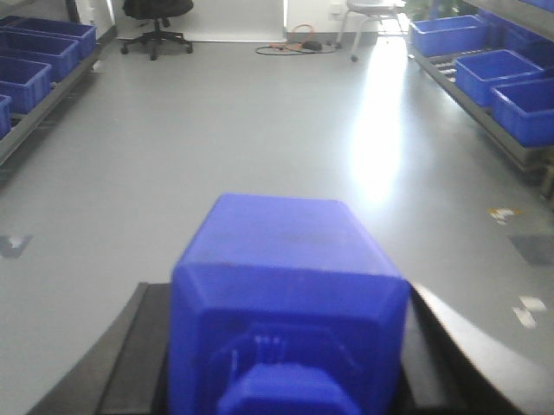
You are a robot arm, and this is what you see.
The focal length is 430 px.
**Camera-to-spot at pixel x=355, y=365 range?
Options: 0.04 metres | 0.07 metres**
0.07 metres

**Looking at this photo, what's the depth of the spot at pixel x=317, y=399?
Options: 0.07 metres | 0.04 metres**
0.07 metres

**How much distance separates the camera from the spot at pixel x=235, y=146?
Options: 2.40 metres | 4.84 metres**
2.40 metres

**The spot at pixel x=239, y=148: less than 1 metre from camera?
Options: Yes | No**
No

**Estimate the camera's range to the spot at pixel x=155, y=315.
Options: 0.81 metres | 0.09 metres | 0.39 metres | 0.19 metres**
0.09 metres

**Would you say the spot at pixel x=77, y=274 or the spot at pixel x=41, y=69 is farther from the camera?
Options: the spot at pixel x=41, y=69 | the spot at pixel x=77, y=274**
the spot at pixel x=41, y=69

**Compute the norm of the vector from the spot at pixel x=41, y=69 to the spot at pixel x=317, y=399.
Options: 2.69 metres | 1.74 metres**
2.69 metres

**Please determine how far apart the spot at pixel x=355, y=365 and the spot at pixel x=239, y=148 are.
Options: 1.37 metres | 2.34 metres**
2.34 metres

